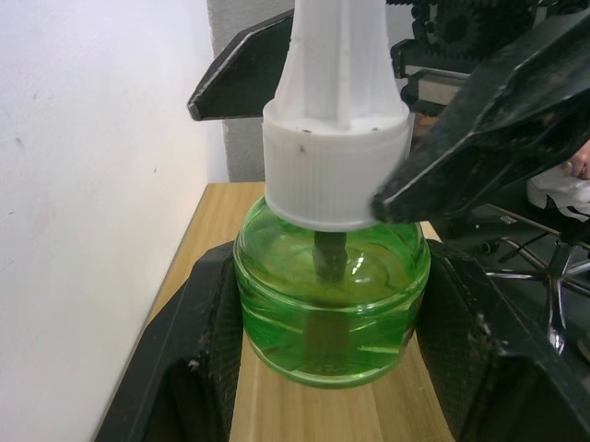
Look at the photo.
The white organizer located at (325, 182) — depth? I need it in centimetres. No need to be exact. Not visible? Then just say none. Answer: none
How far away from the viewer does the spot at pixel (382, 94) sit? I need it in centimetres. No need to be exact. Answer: 6
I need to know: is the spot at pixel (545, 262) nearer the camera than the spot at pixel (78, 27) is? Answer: No
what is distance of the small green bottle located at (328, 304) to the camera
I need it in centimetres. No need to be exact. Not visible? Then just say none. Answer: 7
